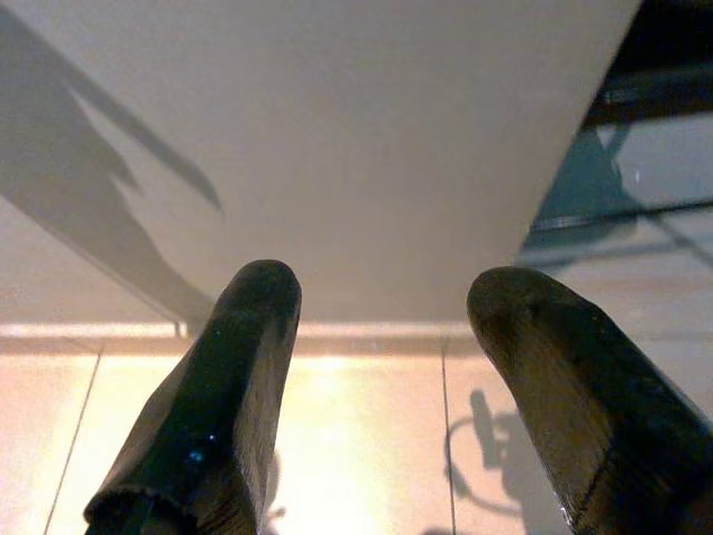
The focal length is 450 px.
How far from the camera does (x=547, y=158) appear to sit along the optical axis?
307mm

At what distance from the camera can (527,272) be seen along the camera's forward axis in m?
0.091

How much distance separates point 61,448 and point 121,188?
54.1cm

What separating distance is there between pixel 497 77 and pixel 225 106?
0.538 ft

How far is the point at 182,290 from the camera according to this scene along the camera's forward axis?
0.525m

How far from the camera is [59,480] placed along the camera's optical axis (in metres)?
0.660

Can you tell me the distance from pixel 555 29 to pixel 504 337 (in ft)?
0.668

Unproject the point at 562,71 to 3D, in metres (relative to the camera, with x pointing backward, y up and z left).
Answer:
(-0.246, 0.105, -0.116)

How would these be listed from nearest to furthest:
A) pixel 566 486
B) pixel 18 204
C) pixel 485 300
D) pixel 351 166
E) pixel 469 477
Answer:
1. pixel 566 486
2. pixel 485 300
3. pixel 351 166
4. pixel 18 204
5. pixel 469 477

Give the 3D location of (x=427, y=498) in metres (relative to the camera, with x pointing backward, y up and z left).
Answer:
(-0.602, -0.325, -0.100)

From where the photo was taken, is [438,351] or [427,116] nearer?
[427,116]

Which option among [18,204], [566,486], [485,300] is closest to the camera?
[566,486]

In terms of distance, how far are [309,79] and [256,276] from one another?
0.199 meters

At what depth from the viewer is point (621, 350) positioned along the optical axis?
65 millimetres

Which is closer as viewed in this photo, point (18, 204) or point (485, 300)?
point (485, 300)

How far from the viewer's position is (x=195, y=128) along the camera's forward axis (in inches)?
11.61

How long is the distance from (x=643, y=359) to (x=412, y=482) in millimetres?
624

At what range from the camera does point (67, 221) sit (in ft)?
1.324

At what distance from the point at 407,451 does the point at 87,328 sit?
504 millimetres

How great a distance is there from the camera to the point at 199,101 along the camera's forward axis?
0.275 metres

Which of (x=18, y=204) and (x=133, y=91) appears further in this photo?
(x=18, y=204)

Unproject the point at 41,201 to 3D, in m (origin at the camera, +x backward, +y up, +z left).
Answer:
(-0.378, 0.051, 0.267)

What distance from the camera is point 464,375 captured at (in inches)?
26.40
